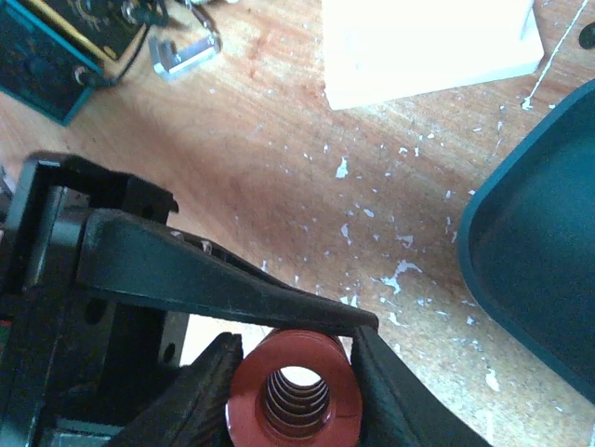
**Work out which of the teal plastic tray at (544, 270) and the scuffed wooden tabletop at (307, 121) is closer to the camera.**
The teal plastic tray.

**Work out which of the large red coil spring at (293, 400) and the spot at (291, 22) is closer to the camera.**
The large red coil spring at (293, 400).

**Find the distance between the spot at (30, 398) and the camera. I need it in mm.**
83 millimetres.

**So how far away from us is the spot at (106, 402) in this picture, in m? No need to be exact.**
0.10 metres.

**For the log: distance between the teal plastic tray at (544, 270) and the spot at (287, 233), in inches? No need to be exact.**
7 inches.

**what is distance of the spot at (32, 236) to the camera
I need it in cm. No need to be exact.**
10 centimetres.

